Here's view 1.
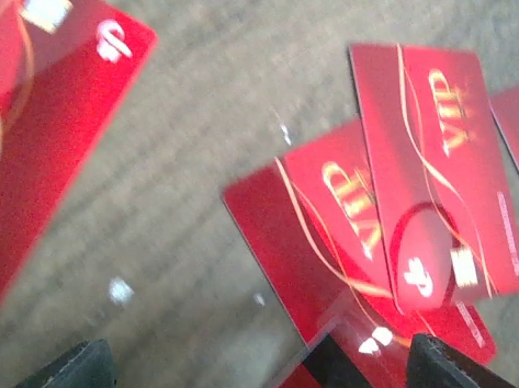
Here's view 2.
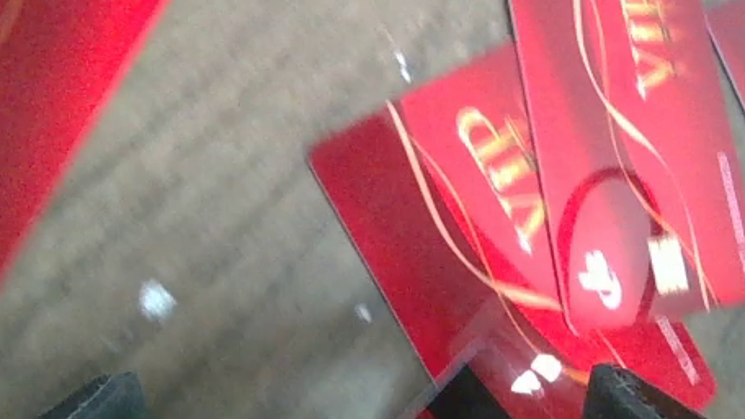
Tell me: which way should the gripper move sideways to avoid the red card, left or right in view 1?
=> left
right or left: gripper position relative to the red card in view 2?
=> left
